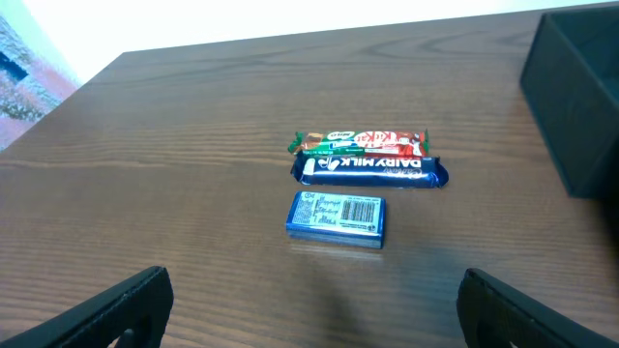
distance from camera to the KitKat bar seen at [374, 143]?
a) 0.047 m
b) 0.165 m
c) 0.088 m
d) 0.309 m
Answer:
d
How far am I from the blue wrapper seen at [342, 170], measured at the fingertips?
a) 0.138 m
b) 0.304 m
c) 0.205 m
Answer:
c
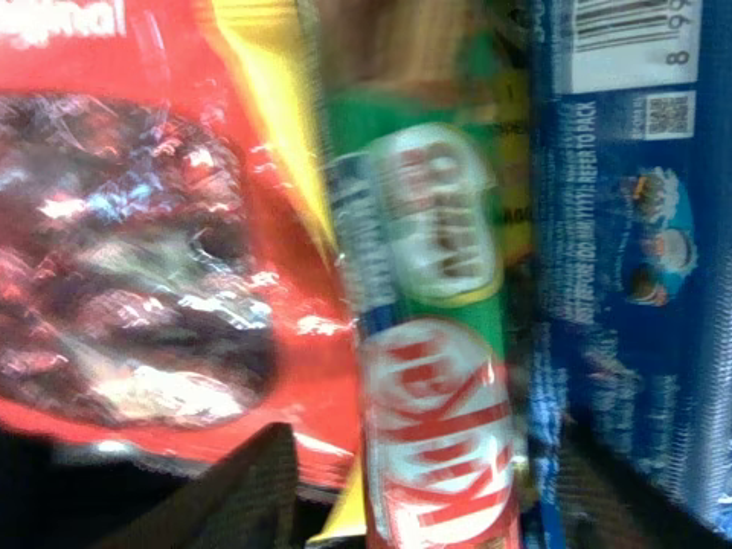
distance from camera to the blue packet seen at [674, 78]?
a) 0.064 m
b) 0.030 m
Answer:
a
